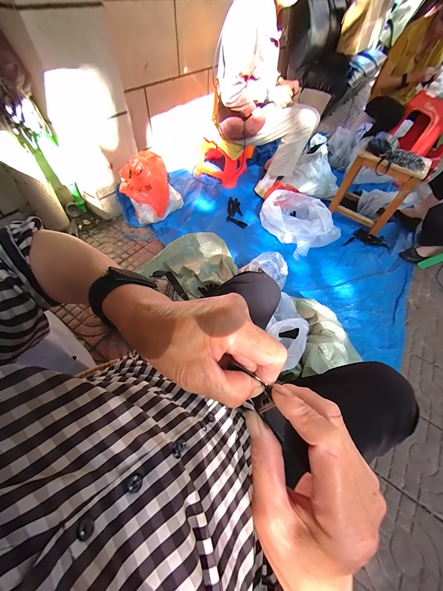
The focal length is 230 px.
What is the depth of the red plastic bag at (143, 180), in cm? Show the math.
Opposite edges: (156, 154), (157, 215)
Real size ≈ 30.3 cm
Size in pixels = sqrt((157 - 156)^2 + (215 - 154)^2) = 61 px
Distance = focal length * real size / size in pixels = 230 * 30.3 / 61 = 114.2 cm
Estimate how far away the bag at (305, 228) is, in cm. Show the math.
Opposite edges: (271, 193), (325, 246)
Real size ≈ 43.0 cm
Size in pixels = sqrt((325 - 271)^2 + (246 - 193)^2) = 76 px
Distance = focal length * real size / size in pixels = 230 * 43.0 / 76 = 130.1 cm
